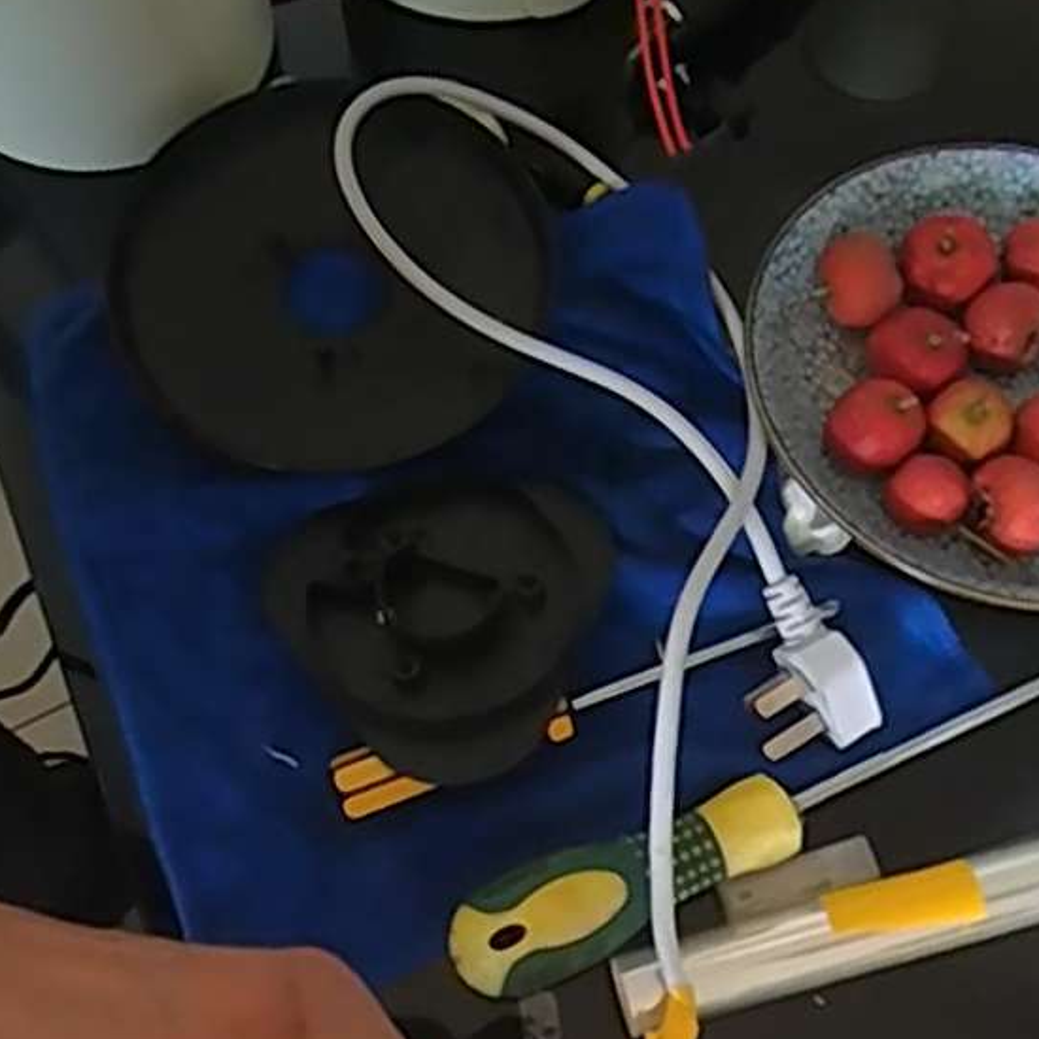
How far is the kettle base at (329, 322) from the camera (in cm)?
44.4
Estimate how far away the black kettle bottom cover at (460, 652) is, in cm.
39.3
